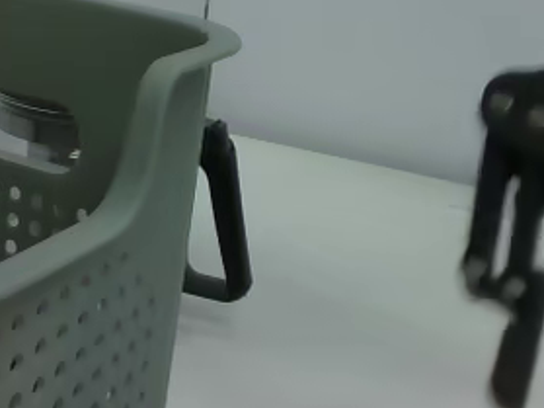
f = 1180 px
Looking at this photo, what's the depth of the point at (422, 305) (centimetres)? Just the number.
68.4
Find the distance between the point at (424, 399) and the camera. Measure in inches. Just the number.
22.6
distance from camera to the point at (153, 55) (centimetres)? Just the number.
38.2
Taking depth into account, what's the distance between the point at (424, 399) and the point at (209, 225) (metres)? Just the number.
0.223
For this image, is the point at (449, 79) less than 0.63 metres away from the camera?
No
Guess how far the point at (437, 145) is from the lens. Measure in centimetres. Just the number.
94.3
